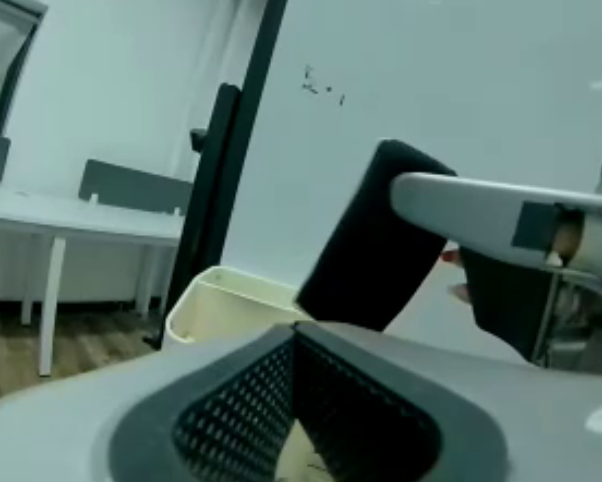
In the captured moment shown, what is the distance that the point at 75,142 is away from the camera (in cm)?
165.8

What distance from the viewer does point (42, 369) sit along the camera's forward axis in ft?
4.197

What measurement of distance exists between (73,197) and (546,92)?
220.2cm

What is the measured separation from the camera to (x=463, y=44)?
265 millimetres

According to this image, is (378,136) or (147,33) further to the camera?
(147,33)

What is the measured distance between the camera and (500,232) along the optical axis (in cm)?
12.9

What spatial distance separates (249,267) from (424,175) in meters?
0.191

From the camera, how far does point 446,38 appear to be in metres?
0.266

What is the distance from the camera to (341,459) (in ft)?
0.309

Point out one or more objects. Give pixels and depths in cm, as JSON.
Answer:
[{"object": "box", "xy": [227, 306], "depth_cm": 25.7}]

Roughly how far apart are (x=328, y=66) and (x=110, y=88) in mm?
2028

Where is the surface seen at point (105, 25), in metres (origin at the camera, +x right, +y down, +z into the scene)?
(-1.203, -1.277, 1.528)

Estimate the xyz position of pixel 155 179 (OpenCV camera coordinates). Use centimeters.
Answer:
(-93.7, -37.2, 198.4)

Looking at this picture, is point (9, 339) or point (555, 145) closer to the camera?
point (555, 145)

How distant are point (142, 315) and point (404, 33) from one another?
250.3 cm

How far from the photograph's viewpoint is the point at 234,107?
0.280m

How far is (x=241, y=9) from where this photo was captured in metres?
2.109

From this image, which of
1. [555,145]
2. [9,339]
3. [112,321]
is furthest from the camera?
[112,321]
